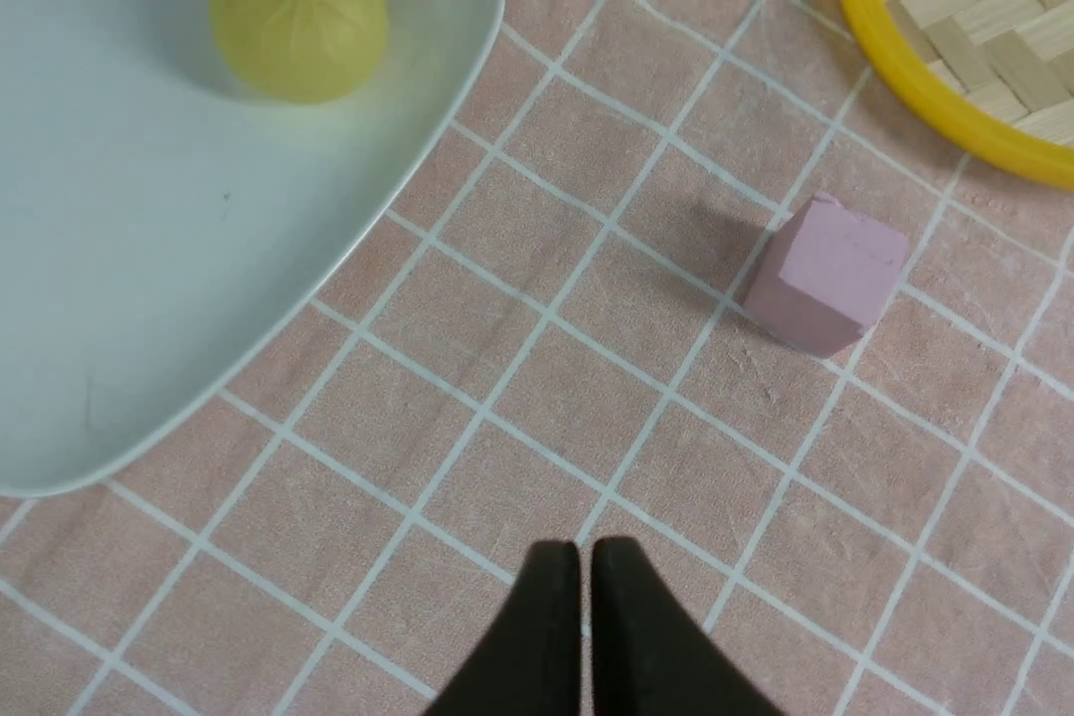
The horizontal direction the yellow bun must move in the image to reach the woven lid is right.
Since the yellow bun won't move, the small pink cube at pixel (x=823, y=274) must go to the left in the image to meet it.
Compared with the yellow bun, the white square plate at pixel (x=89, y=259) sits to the left in the photo.
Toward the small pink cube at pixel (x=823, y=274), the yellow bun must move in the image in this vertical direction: down.
